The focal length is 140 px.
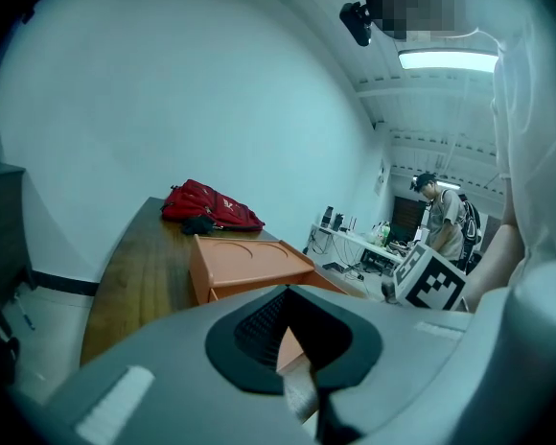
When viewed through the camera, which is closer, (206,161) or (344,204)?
(206,161)

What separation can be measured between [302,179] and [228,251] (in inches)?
47.57

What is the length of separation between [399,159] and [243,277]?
4.740 metres

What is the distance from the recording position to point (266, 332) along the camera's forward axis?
8.1 centimetres

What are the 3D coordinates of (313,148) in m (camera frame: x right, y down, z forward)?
(0.350, -0.730, 1.296)

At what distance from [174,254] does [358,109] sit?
2585 mm

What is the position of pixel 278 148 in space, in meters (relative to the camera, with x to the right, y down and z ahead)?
(0.002, -0.587, 1.061)

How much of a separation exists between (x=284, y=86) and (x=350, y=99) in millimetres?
1208

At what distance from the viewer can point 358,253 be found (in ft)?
8.373

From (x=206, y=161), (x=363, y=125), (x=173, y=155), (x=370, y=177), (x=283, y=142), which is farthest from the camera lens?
(x=370, y=177)

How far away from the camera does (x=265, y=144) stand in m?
0.980

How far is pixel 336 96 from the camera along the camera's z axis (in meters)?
1.268

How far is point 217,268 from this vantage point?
0.208 m

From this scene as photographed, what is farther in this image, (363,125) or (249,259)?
(363,125)

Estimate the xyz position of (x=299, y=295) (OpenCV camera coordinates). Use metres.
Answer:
(0.014, 0.049, 0.091)

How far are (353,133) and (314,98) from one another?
91.0 centimetres

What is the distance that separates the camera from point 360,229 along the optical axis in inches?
93.97

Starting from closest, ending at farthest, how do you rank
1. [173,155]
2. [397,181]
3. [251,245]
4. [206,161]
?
[251,245] → [173,155] → [206,161] → [397,181]

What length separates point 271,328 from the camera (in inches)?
3.37

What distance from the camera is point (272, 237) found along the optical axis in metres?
0.730

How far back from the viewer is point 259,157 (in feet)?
3.253

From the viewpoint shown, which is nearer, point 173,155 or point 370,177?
point 173,155

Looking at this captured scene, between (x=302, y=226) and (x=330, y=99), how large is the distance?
1457 mm
